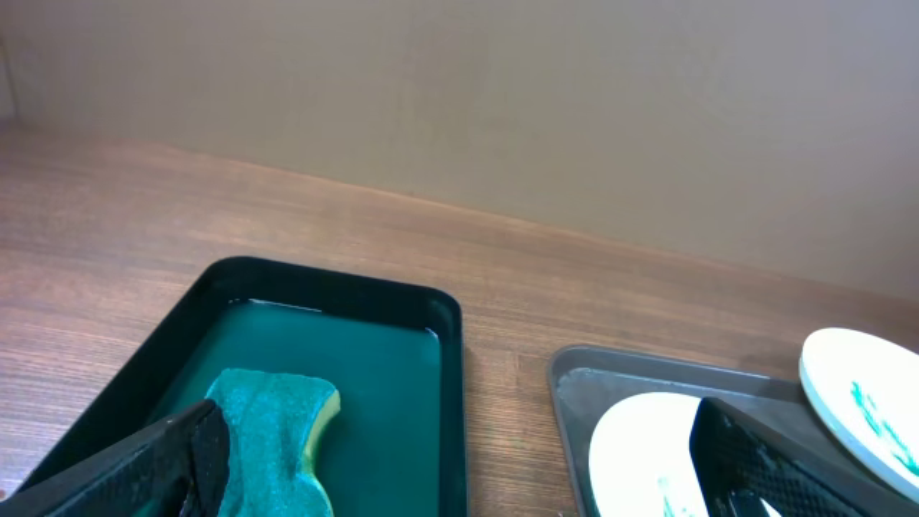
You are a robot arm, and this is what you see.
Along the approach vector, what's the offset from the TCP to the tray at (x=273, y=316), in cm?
About 23 centimeters

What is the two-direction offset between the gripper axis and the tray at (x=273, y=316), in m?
0.14 meters left, then 0.12 meters down

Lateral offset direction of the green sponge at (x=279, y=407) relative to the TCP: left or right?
Left

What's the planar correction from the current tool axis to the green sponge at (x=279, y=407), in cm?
10 centimeters left, then 11 centimeters down

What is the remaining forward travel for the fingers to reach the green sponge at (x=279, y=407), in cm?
About 12 centimeters

